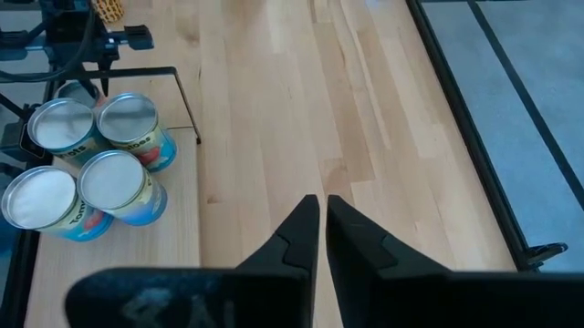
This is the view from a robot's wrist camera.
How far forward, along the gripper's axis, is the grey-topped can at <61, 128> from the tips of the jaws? 23.6 centimeters along the approach axis.
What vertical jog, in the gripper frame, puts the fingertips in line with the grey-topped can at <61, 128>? Move the gripper 2.4 centimeters down.
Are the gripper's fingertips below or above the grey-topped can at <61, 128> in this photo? In the photo, the gripper's fingertips are below the grey-topped can at <61, 128>.
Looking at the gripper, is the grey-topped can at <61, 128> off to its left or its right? Left, judging by the image.
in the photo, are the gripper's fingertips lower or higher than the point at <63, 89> In the photo, the gripper's fingertips appear lower than the point at <63, 89>.
